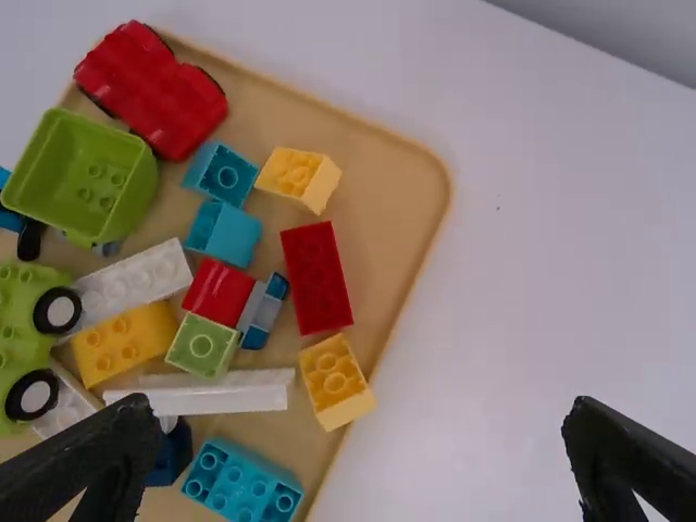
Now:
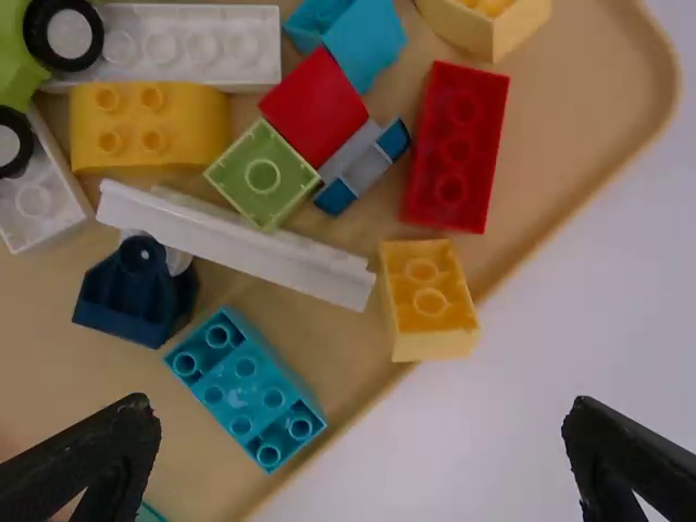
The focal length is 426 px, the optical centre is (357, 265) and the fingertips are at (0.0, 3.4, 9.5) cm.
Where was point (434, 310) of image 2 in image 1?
[338, 387]
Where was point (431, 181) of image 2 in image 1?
[309, 303]
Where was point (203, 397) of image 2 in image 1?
[213, 506]
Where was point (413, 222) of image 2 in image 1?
[309, 333]
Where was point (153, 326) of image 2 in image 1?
[164, 470]
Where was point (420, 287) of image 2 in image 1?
[327, 375]
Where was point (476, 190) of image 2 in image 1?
[339, 296]
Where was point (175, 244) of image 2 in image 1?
[160, 414]
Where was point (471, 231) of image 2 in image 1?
[346, 324]
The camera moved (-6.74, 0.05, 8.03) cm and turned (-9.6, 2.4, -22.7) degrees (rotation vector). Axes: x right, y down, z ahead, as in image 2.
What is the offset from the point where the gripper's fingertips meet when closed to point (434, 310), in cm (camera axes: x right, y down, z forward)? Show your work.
In image 1: (338, 387)
Lens distortion: small
With the camera's turn undone = (338, 387) rotated by (9.6, -2.4, 22.7) degrees = (291, 295)
Disparity in x = 291 − 434 = -143 px
Pixels from centre = 291 − 357 = -66 px
Depth = (focal length × move right − pixels from centre × move ahead) / disparity = (426 × (-6.74) − (-66) × 8.03) / (-143) = (-2871.24 − (-529.98)) / (-143) = -2341.26 / (-143) = 16.4 cm
Right of the camera = (x − centre x) × depth / focal length = (434 − 357) × 16.4 / 426 = 3.0 cm
Down from the camera = (y − centre y) × depth / focal length = (310 − 265) × 16.4 / 426 = 1.7 cm
From the fingertips = (right, down, depth) − fingertips = (3.0, 1.7, 16.4) − (0.0, 3.4, 9.5) = (3.0, -1.7, 6.9) cm
Between the fingers? no
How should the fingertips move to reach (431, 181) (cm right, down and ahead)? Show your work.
In image 1: (309, 303)
Lens distortion: small
With the camera's turn undone = (309, 303) rotated by (9.6, -2.4, 22.7) degrees = (294, 208)
Disparity in x = 294 − 431 = -137 px
Pixels from centre = 294 − 357 = -63 px
Depth = (focal length × move right − pixels from centre × move ahead) / disparity = (426 × (-6.74) − (-63) × 8.03) / (-137) = (-2871.24 − (-505.89)) / (-137) = -2365.35 / (-137) = 17.3 cm
Right of the camera = (x − centre x) × depth / focal length = (431 − 357) × 17.3 / 426 = 3.0 cm
Down from the camera = (y − centre y) × depth / focal length = (181 − 265) × 17.3 / 426 = -3.4 cm
From the fingertips = (right, down, depth) − fingertips = (3.0, -3.4, 17.3) − (0.0, 3.4, 9.5) = (3.0, -6.8, 7.8) cm
Between the fingers? no
